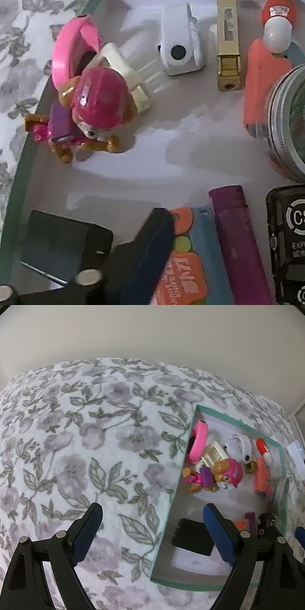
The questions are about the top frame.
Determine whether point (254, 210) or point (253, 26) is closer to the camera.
Point (254, 210) is nearer.
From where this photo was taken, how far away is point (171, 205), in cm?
Roughly 20 cm from the viewpoint.
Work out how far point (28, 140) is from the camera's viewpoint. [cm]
Approximately 22 cm.
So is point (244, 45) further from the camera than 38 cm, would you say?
no
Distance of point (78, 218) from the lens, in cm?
About 22 cm.
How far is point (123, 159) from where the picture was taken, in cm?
Roughly 23 cm from the viewpoint.
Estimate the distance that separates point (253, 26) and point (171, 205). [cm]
It comes to 16 cm.
